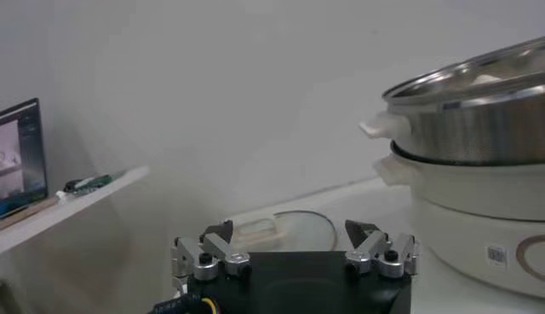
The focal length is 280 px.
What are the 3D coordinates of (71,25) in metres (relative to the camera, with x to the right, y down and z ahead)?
(-0.509, -0.334, 0.690)

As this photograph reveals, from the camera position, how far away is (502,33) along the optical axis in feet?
1.89

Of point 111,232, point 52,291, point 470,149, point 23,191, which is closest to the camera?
point 470,149

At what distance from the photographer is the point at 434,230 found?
1.103 feet

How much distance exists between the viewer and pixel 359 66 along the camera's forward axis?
629 mm

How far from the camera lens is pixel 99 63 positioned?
70.7 centimetres

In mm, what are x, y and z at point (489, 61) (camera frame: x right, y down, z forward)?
(327, -150, 423)

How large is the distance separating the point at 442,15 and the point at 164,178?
2.520 feet

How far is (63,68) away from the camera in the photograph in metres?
0.72

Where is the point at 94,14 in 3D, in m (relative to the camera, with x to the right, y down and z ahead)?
(-0.442, -0.354, 0.675)

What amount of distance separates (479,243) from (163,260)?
0.81 metres

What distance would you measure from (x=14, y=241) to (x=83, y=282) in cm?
68.4

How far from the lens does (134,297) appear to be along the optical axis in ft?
2.94

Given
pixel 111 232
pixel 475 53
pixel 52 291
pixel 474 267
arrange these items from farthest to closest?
pixel 52 291 > pixel 111 232 > pixel 475 53 > pixel 474 267

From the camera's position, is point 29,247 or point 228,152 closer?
point 228,152

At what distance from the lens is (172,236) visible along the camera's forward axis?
81.7 centimetres

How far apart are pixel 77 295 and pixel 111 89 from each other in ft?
2.34

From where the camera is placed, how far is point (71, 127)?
2.510 feet

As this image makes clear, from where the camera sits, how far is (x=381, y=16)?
59.5 cm

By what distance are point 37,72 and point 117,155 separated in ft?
0.97

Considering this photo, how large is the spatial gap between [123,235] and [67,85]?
1.466ft

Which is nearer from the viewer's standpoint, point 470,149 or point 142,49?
point 470,149

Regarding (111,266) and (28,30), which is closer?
(28,30)
